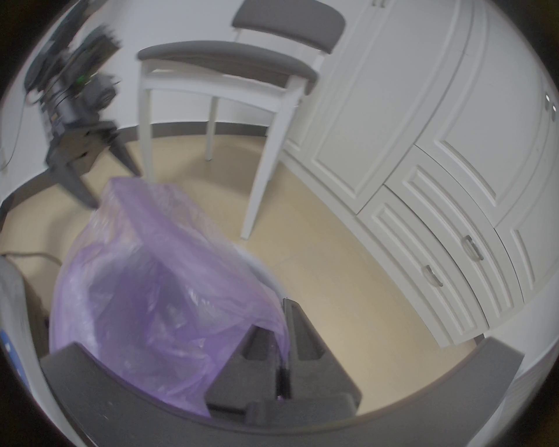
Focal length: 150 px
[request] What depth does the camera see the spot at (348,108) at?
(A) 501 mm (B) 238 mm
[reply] (A) 501 mm
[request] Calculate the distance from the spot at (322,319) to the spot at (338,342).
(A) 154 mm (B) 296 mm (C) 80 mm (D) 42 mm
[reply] (C) 80 mm
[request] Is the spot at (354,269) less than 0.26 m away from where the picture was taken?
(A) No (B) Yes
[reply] (A) No
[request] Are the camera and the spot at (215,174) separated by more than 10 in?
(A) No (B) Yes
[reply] (B) Yes
